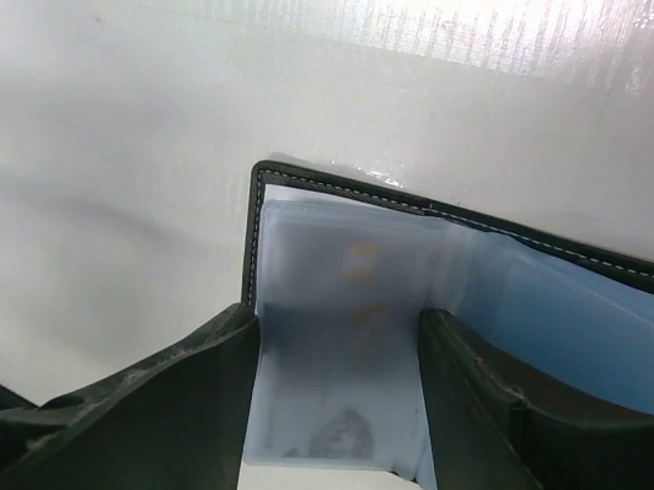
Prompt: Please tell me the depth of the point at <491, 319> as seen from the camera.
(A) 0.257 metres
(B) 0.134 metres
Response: (B)

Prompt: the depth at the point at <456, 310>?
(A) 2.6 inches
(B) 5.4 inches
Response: (B)

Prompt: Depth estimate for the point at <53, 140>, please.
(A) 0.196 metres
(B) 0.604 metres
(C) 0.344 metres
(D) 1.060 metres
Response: (A)

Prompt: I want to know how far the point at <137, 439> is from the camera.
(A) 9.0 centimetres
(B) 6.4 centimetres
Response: (B)

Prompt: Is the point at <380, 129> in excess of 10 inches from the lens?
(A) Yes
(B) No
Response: (B)

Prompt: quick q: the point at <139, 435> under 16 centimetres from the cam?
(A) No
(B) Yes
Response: (B)

